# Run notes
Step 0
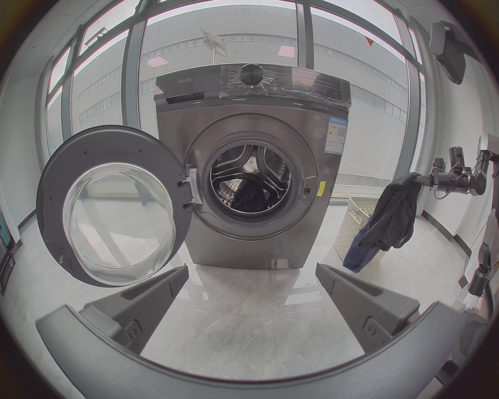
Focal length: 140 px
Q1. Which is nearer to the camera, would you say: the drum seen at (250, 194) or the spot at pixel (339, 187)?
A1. the drum seen at (250, 194)

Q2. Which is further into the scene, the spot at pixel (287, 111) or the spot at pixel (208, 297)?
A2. the spot at pixel (208, 297)

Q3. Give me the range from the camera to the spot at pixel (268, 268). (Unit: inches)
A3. approx. 25.2 inches

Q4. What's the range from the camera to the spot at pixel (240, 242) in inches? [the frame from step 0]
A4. approx. 21.7 inches

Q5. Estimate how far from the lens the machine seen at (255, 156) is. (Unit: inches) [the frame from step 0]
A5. approx. 25.8 inches

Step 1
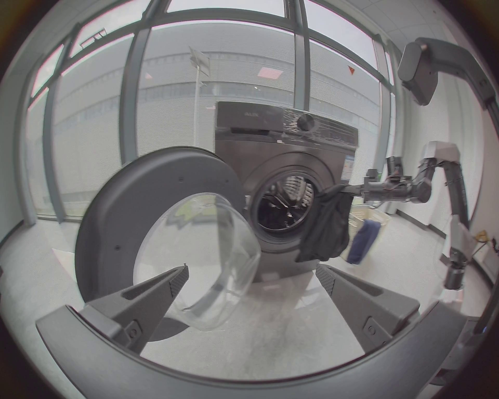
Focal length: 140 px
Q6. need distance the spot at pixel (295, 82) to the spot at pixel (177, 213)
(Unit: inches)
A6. approx. 56.3 inches

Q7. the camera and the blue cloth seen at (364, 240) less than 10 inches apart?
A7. no

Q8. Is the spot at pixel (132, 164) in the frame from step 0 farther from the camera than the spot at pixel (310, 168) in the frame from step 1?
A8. no

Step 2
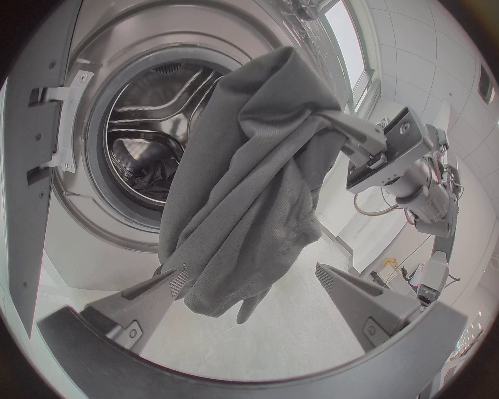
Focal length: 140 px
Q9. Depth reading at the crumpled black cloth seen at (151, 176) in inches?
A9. approx. 12.2 inches

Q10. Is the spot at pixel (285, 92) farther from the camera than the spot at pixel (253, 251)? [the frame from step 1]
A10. yes

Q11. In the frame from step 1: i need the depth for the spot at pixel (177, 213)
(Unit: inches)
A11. approx. 8.0 inches

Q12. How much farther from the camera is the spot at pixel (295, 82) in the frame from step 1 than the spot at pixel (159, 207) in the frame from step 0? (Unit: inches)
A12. 26.4 inches

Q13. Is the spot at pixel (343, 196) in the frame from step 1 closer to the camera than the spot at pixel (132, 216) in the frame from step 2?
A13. no

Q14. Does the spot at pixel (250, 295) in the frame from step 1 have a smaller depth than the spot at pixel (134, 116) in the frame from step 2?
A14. no

